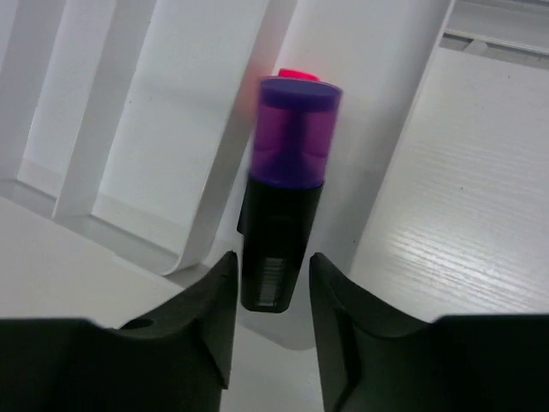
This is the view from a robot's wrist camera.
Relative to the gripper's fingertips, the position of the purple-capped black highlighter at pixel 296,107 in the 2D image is higher.
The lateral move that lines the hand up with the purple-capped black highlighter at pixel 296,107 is 0.9 cm right.
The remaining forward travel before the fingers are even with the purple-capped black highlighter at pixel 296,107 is 3.5 cm.
